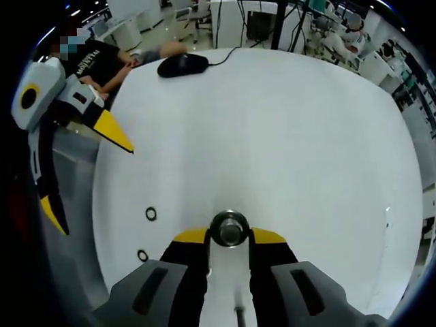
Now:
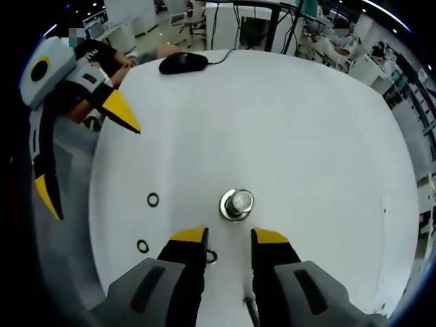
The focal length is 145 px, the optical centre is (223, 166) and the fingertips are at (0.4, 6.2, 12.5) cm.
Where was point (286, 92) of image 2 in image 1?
[292, 96]
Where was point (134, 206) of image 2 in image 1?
[134, 218]
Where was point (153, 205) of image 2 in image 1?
[151, 219]
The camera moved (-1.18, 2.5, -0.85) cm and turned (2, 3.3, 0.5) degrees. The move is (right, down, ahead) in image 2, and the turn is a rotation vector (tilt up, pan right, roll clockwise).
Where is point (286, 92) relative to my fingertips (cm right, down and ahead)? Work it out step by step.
Same point in image 1: (292, 96)
Lens distortion: too large to triangulate
Depth ≈ 23.9 cm
Right of the camera ≈ 12.5 cm
Down from the camera ≈ -14.6 cm
From the fingertips = (right, down, depth) - fingertips = (12.5, -14.6, 23.9) - (0.4, 6.2, 12.5) = (12.1, -20.8, 11.4) cm
Is that point where the fingertips would close? no
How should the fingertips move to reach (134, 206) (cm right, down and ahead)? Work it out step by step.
Same point in image 1: (134, 218)
Lens distortion: too large to triangulate
Depth ≈ 16.2 cm
Right of the camera ≈ -11.9 cm
Down from the camera ≈ 5.4 cm
From the fingertips = (right, down, depth) - fingertips = (-11.9, 5.4, 16.2) - (0.4, 6.2, 12.5) = (-12.3, -0.8, 3.7) cm
Is that point where the fingertips would close? no
